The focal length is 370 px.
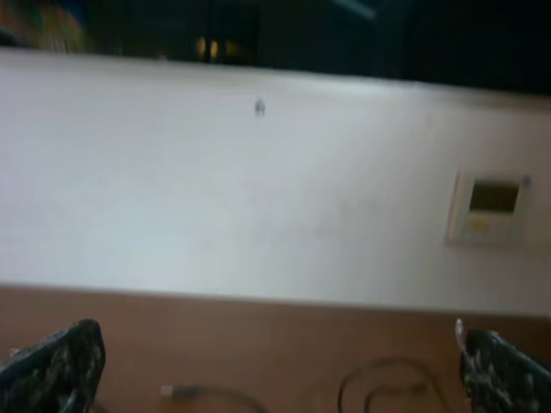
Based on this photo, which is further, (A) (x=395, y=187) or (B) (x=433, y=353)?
(A) (x=395, y=187)

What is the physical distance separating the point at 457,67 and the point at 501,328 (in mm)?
472

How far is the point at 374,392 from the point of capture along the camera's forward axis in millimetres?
463

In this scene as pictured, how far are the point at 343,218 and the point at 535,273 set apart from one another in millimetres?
384

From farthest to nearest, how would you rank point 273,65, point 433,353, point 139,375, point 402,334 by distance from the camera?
point 273,65, point 402,334, point 433,353, point 139,375

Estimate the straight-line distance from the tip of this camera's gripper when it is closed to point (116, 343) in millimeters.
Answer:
510

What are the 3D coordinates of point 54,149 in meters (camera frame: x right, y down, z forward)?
(-0.362, -0.093, 0.618)

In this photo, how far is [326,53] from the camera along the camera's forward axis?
0.641m

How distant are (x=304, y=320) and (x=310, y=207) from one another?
0.629ft

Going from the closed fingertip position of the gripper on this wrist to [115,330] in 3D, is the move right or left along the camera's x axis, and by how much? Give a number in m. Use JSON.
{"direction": "left", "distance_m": 0.238}

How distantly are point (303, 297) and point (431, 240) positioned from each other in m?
0.253

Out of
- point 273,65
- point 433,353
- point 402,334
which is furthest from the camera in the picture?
point 273,65

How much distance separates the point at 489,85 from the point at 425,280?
37.5 cm

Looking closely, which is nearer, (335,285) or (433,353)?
(433,353)

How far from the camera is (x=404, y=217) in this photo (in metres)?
0.650

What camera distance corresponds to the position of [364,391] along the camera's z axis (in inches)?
18.28

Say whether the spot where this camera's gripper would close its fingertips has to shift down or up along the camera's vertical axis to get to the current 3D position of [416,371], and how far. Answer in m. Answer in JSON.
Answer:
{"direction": "down", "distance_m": 0.194}

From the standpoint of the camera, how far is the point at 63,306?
608 millimetres

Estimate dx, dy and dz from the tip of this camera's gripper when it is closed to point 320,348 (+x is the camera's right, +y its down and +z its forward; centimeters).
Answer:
(6.5, 17.5, 45.4)

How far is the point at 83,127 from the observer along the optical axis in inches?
24.01

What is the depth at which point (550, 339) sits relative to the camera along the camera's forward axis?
621mm

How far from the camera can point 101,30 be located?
2.053ft

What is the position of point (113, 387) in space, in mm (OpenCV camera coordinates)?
(-191, 214, 443)

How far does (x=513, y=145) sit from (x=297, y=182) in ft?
1.240

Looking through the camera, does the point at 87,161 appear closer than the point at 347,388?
No

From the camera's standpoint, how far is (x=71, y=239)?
0.653 meters

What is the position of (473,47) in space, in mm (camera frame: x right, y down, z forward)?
(353, -283, 647)
